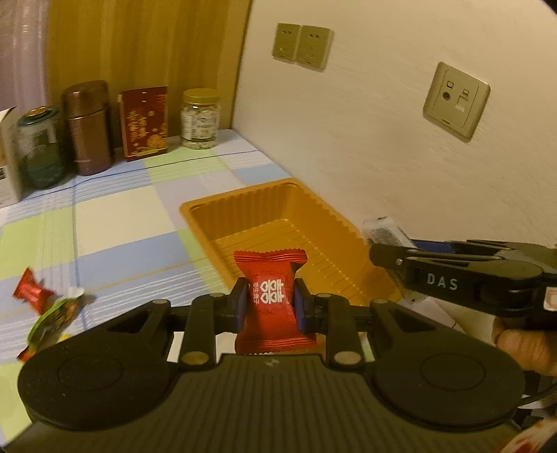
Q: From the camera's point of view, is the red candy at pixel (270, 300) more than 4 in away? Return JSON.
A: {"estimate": true}
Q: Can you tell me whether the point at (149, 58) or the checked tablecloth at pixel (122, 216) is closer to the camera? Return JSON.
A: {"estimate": "checked tablecloth at pixel (122, 216)"}
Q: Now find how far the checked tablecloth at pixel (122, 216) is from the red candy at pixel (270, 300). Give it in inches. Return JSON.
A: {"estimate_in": 14.7}
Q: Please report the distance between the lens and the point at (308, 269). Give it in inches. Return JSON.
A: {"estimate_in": 15.1}
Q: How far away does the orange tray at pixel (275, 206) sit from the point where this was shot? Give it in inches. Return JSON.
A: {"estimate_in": 17.4}
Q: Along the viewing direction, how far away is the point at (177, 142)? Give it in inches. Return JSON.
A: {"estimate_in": 24.7}
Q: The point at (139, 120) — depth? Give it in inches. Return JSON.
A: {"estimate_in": 19.0}
